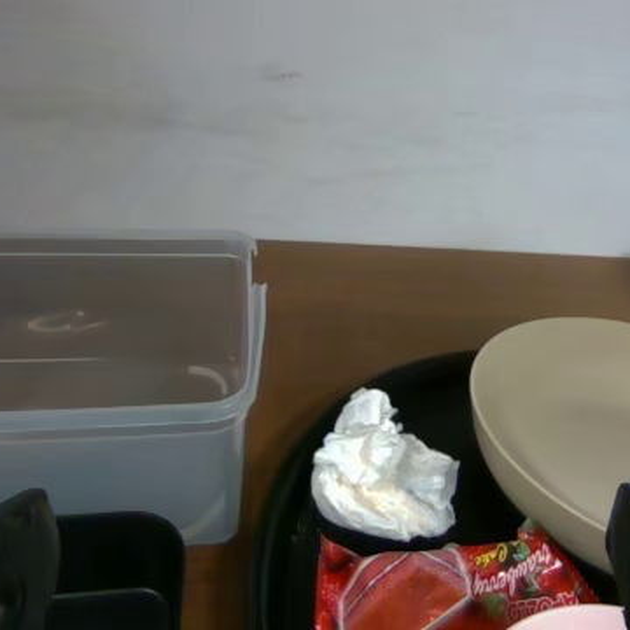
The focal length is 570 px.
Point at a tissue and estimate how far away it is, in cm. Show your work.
Location: (384, 480)
Opposite edges: (331, 433), (438, 534)
Size in the image = √((438 − 331)² + (534 − 433)²) = 147 px
Physical size ≈ 7.6 cm
Distance from the camera = focal length × physical size / size in the image = 570 × 7.6 / 147 = 29.5 cm
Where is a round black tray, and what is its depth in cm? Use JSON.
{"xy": [427, 384], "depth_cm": 40.4}
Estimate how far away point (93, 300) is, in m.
0.38
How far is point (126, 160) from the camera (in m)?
0.58
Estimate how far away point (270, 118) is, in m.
0.57
